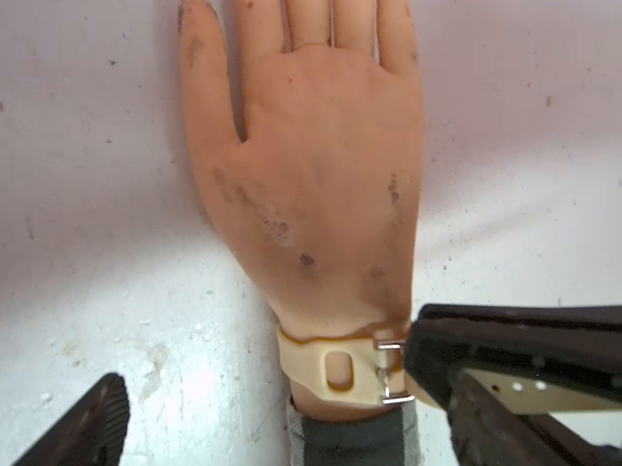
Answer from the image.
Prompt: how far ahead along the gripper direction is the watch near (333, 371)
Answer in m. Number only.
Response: 0.034

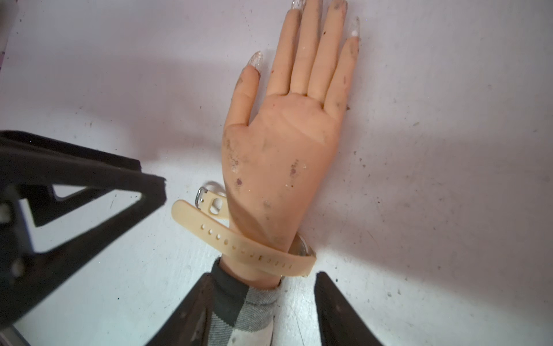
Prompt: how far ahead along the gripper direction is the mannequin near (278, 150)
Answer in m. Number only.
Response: 0.061

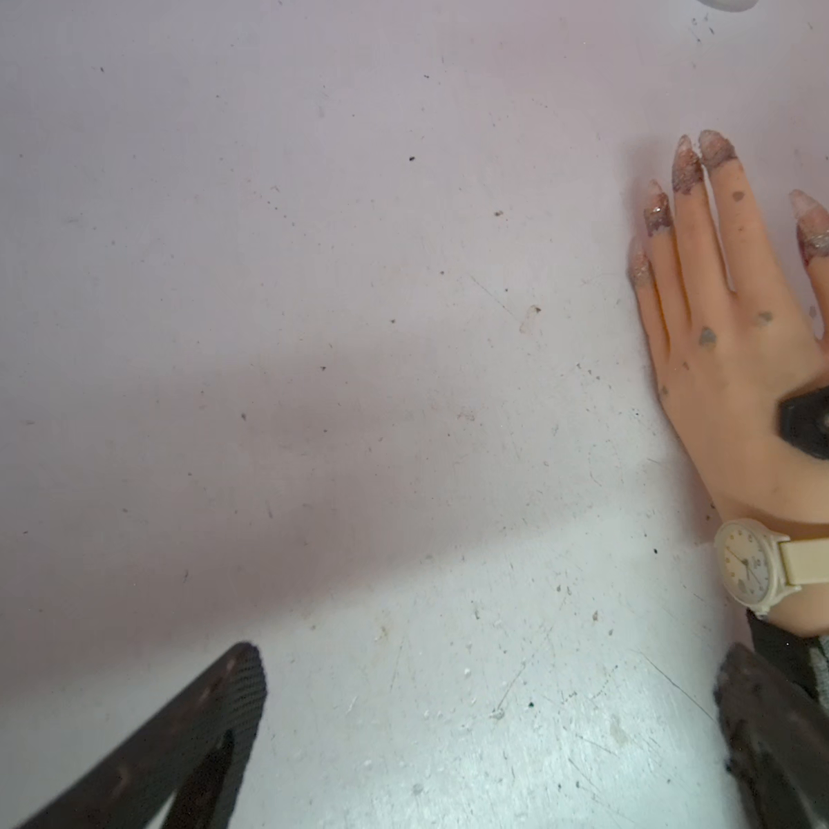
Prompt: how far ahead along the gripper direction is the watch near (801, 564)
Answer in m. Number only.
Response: 0.070

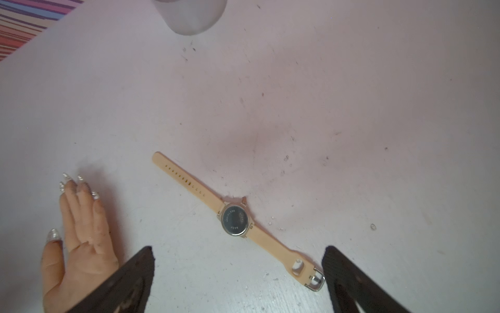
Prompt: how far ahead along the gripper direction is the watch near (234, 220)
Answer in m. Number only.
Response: 0.075

